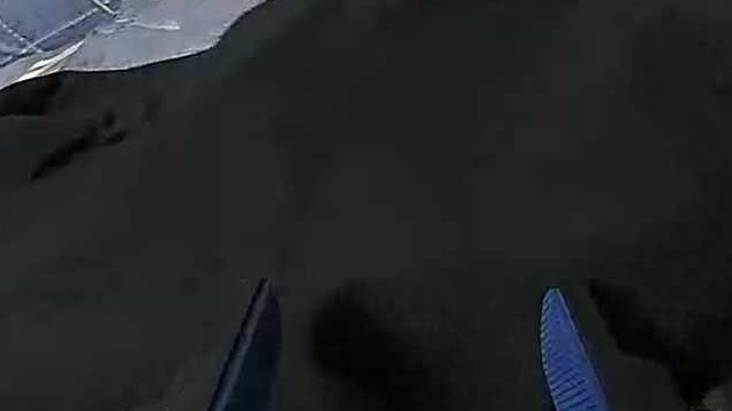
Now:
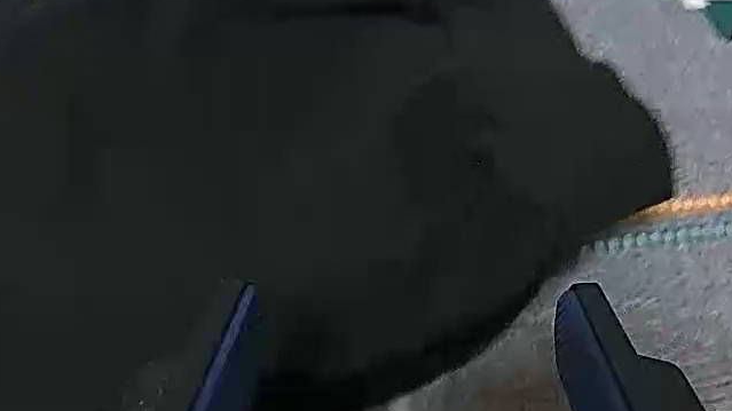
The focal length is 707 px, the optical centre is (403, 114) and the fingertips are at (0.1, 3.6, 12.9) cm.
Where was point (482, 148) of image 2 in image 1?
out of view
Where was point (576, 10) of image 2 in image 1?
out of view
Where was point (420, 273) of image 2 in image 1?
[711, 228]
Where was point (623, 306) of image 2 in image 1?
out of view
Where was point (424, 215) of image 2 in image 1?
[694, 164]
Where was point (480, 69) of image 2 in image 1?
out of view
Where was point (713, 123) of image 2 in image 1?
out of view
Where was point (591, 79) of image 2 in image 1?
out of view
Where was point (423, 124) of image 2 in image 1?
[665, 65]
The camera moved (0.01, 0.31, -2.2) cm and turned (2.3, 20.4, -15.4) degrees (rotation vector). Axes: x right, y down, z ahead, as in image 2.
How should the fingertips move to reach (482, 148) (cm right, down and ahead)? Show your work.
Same point in image 1: out of view, so can't triangulate
Depth by eye: about 17.1 cm
Right of the camera = (x - centre x) * depth / focal length = (482 - 403) * 17.1 / 707 = 1.9 cm
Down from the camera = (y - centre y) * depth / focal length = (148 - 114) * 17.1 / 707 = 0.8 cm
Offset = (right, down, depth) - fingertips = (1.9, 0.8, 17.1) - (0.1, 3.6, 12.9) = (1.8, -2.8, 4.2) cm
If I closed now, would that point be between the fingertips? no
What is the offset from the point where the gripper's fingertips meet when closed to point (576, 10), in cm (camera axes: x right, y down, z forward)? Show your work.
Same point in image 1: out of view, so can't triangulate
Depth by eye: about 25.6 cm
Right of the camera = (x - centre x) * depth / focal length = (576 - 403) * 25.6 / 707 = 6.3 cm
Down from the camera = (y - centre y) * depth / focal length = (10 - 114) * 25.6 / 707 = -3.8 cm
Offset = (right, down, depth) - fingertips = (6.3, -3.8, 25.6) - (0.1, 3.6, 12.9) = (6.2, -7.4, 12.7) cm
If I closed now, would that point be between the fingertips? no
